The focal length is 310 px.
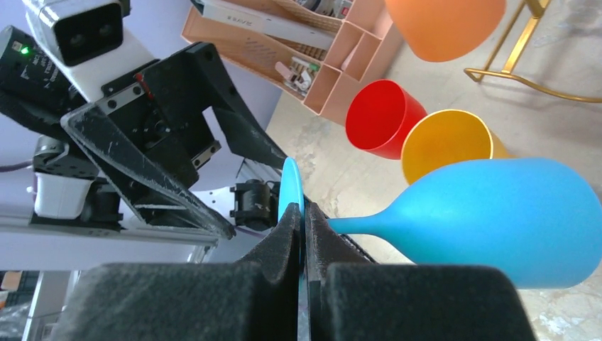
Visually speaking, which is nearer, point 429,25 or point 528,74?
point 429,25

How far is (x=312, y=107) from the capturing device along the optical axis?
57.6 centimetres

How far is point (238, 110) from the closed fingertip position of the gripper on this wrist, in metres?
0.134

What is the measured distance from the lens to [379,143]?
0.389 meters

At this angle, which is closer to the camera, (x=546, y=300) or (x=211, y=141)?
(x=211, y=141)

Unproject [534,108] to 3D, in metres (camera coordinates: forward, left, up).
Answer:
(0.368, -0.276, 0.081)

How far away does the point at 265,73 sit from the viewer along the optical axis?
0.778m

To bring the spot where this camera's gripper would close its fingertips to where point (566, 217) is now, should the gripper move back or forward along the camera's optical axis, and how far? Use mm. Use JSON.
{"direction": "back", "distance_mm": 24}

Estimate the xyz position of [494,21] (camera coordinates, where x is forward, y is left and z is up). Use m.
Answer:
(0.250, -0.154, 0.126)

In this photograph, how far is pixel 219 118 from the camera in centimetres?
27.1

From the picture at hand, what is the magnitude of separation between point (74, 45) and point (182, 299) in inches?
8.67

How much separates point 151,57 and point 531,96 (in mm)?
418

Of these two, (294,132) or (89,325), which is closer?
(89,325)

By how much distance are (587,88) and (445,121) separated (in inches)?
7.32

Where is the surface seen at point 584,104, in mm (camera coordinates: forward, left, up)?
(333, -304, 78)

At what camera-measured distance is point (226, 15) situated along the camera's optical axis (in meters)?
0.455

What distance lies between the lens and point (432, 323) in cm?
3.0

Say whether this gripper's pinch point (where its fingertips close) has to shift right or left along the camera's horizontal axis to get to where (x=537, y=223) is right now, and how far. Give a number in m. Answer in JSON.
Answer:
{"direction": "right", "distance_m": 0.098}

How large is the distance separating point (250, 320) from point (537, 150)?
43.0 cm

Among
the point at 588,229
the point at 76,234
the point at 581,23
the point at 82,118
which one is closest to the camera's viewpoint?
the point at 588,229

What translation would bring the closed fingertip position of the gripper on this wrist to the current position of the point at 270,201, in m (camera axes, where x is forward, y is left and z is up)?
(0.450, 0.069, -0.035)

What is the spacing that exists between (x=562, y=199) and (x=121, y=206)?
576 millimetres

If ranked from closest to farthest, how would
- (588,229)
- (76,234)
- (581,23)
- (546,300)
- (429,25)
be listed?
(588,229) → (429,25) → (546,300) → (581,23) → (76,234)

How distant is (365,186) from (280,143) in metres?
0.303

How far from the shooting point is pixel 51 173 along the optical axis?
323 millimetres

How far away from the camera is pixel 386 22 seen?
54.6 cm

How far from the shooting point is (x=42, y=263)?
829 mm
